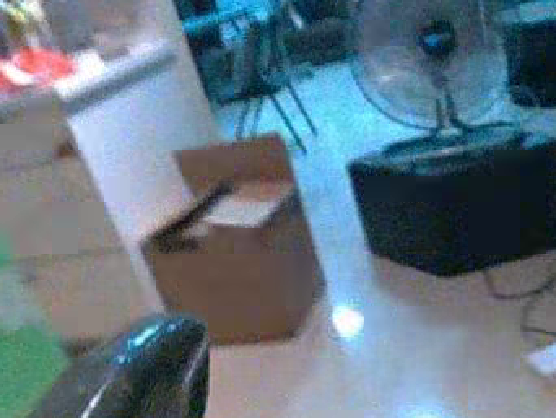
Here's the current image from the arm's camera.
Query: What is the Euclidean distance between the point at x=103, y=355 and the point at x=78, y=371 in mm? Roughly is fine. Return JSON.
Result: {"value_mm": 4}
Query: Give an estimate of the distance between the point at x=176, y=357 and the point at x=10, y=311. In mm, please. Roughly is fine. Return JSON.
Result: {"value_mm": 454}
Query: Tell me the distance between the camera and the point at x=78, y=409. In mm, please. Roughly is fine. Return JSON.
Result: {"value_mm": 73}
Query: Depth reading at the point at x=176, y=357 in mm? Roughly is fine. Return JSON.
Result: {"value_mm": 88}
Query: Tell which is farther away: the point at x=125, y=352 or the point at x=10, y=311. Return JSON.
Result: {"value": "point at x=10, y=311"}
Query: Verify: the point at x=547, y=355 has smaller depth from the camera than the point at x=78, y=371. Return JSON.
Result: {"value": false}
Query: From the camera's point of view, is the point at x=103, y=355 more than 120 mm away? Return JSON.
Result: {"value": false}
